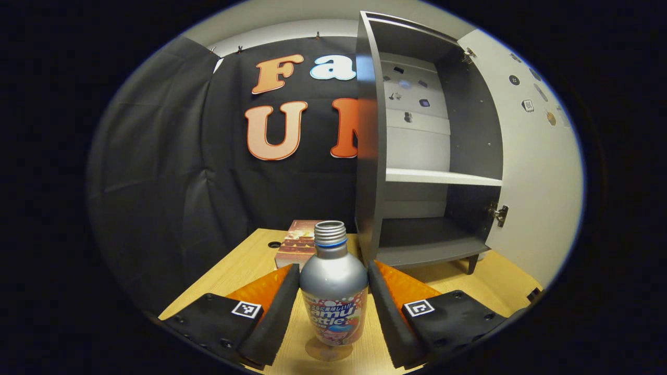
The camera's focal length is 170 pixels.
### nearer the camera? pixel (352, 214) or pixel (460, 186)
Pixel (460, 186)

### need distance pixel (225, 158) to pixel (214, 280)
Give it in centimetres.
73 centimetres

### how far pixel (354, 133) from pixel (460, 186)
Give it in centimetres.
52 centimetres

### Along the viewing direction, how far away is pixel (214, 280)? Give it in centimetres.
35 centimetres

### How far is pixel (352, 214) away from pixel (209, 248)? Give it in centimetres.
82 centimetres

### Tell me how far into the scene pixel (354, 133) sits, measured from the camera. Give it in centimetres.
71 centimetres

